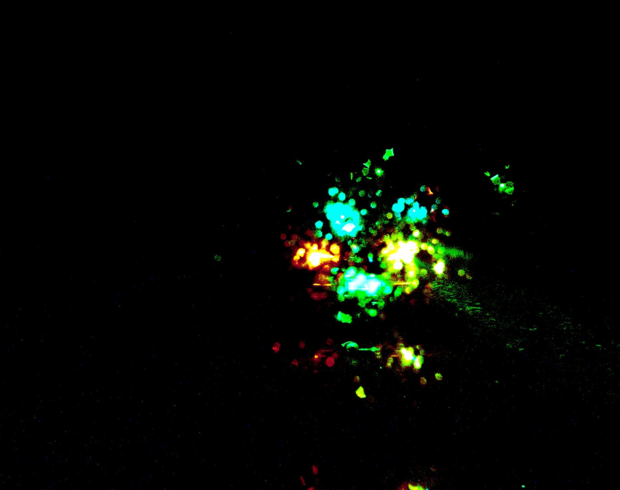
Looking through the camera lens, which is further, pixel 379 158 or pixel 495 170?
pixel 379 158

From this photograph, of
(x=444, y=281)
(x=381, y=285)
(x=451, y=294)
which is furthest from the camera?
(x=444, y=281)

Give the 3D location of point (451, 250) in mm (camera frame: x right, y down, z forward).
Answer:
(5230, 205, 11601)

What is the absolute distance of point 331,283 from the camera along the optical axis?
16.4ft

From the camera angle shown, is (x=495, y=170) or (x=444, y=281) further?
(x=495, y=170)

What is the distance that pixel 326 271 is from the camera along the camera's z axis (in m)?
5.05

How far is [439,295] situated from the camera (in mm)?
6420

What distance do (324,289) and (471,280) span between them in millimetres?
4367

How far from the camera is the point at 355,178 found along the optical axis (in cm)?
4899

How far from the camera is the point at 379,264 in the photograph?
16.0 feet

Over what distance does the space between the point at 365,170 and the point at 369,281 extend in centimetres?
4568

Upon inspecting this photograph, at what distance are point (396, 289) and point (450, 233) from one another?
858cm

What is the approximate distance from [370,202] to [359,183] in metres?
3.26

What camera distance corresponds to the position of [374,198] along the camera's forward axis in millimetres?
47937

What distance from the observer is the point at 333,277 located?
500cm

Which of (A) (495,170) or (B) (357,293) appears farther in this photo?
(A) (495,170)

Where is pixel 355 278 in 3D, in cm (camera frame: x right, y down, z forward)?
(70, 51, 495)

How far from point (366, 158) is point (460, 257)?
139 ft

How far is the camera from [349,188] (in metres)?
49.2

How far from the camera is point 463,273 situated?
837cm

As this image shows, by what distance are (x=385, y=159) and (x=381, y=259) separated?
47049 millimetres

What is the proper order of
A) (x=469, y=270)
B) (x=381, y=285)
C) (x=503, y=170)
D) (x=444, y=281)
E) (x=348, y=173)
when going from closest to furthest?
(x=381, y=285)
(x=444, y=281)
(x=469, y=270)
(x=503, y=170)
(x=348, y=173)

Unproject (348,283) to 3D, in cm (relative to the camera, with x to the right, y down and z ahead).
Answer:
(59, 56, 489)
